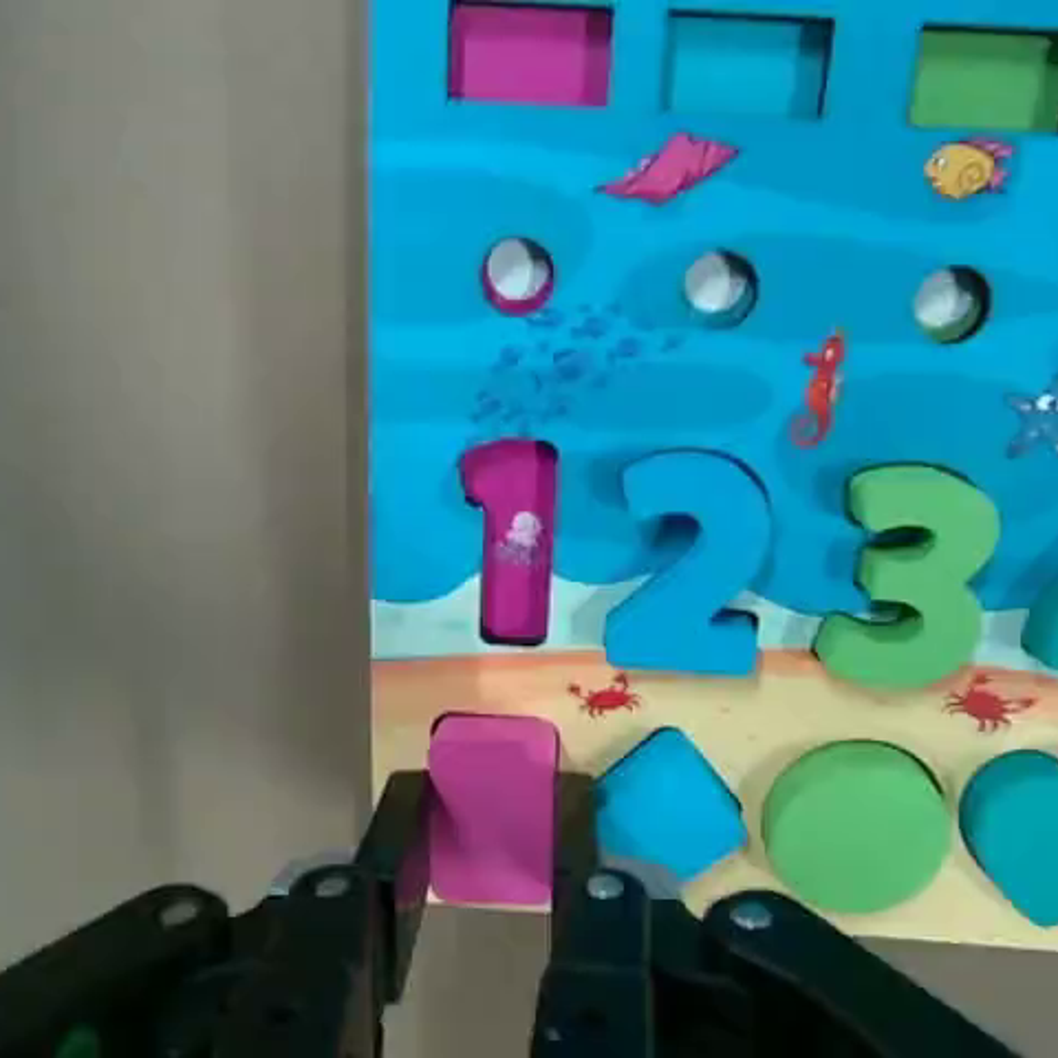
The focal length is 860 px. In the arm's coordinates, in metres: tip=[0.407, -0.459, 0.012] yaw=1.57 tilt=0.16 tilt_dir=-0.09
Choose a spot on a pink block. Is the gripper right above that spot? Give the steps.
Pink block: pixel (492, 807)
Where the gripper would land: (494, 818)
Gap right in the picture ~ 0.001 m
Gap up in the picture ~ 0.009 m
Picture right, in the arm's axes = (cos(yaw), sin(yaw)) = (cos(1.57), sin(1.57)) = (0.001, 1.000)
Picture up, in the arm's axes = (-sin(yaw), cos(yaw)) = (-1.000, 0.001)
Move = gap right * picture right + gap up * picture up = 0.001 * (0.001, 1.000) + 0.009 * (-1.000, 0.001) = (-0.009, 0.001) m
New position = tip + move = (0.407, -0.459) + (-0.009, 0.001) = (0.398, -0.458) m
Distance to move = sqrt((-0.009)**2 + 0.001**2) = 0.009 m
Lined up (within 0.02 m)? 0.009 < 0.02, so yes
